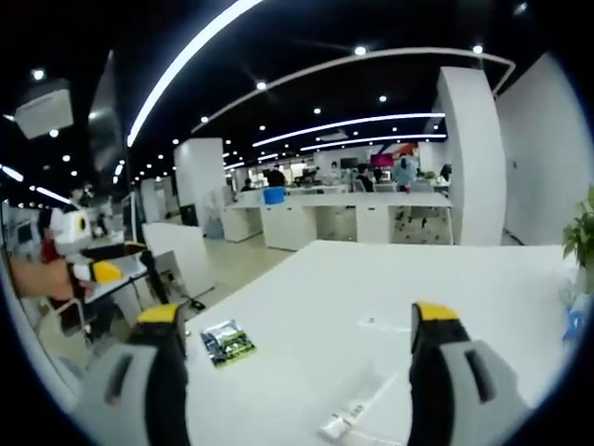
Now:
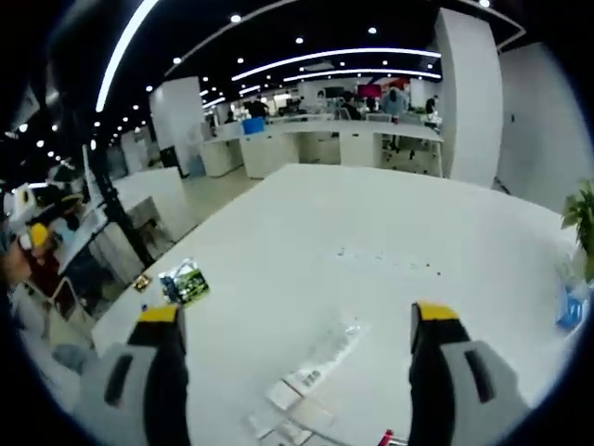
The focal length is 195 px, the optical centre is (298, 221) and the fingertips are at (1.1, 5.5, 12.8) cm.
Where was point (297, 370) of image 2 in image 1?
[344, 406]
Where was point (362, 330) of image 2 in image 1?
[393, 375]
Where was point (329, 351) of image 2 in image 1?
[369, 391]
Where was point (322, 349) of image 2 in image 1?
[363, 390]
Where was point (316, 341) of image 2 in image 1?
[356, 385]
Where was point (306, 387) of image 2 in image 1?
[353, 418]
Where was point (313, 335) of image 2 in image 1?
[349, 384]
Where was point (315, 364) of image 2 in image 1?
[360, 400]
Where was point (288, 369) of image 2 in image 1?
[334, 407]
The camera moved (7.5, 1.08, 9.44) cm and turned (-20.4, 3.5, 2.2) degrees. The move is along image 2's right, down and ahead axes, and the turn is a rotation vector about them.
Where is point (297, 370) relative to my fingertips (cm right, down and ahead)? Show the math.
Match in image 1: (344, 406)
Lens distortion: too large to triangulate
Estimated depth ~ 22.5 cm
Right of the camera ~ -0.2 cm
Down from the camera ~ 22.0 cm
Offset = (right, down, depth) - fingertips = (-0.2, 22.0, 22.5) - (1.1, 5.5, 12.8) = (-1.3, 16.5, 9.7) cm
If I closed now, would that point be between the fingertips? no
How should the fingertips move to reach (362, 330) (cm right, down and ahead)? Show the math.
Match in image 1: (393, 375)
Lens distortion: too large to triangulate
Estimated depth ~ 26.5 cm
Right of the camera ~ 10.2 cm
Down from the camera ~ 17.5 cm
Offset = (right, down, depth) - fingertips = (10.2, 17.5, 26.5) - (1.1, 5.5, 12.8) = (9.1, 12.0, 13.7) cm
If I closed now, would that point be between the fingertips? no
